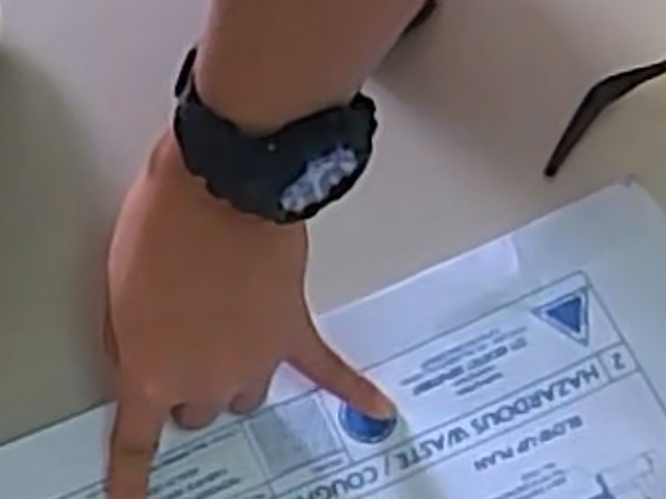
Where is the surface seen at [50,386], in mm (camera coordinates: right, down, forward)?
(-131, 64, 597)

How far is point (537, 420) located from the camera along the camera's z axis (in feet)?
1.933

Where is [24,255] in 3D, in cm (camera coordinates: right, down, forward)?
(-15.1, 0.3, 63.1)

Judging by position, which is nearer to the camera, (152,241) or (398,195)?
(152,241)

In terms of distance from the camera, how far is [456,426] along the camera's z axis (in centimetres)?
58.7

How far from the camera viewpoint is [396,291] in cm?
62.2

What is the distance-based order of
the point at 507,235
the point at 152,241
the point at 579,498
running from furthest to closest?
the point at 507,235
the point at 579,498
the point at 152,241

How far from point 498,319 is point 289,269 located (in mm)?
124

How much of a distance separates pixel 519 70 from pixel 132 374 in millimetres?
288

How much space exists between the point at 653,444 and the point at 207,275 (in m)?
0.221

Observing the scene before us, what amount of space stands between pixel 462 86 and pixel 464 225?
83 mm

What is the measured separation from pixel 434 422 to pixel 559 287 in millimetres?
88

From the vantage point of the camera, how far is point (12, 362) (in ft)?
1.977

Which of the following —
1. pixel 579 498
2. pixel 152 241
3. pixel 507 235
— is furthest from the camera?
pixel 507 235

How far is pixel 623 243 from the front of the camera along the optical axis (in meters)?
0.622

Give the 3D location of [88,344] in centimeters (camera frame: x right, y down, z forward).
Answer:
(-11.5, 4.5, 60.7)

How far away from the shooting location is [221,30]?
42.0cm

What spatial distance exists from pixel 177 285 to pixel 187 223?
0.024m

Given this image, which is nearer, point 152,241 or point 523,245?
point 152,241

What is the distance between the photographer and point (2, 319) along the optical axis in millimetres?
615

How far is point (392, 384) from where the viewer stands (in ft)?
1.955

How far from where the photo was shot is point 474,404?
0.591 m

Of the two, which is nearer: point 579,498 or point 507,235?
point 579,498
